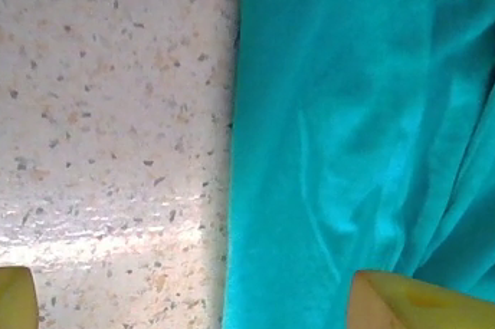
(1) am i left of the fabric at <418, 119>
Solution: Yes.
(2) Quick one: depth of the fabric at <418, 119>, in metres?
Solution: 0.21
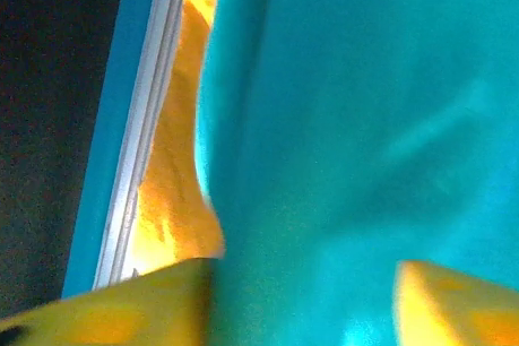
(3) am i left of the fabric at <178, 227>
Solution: No.
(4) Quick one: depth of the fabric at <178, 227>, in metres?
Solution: 0.21
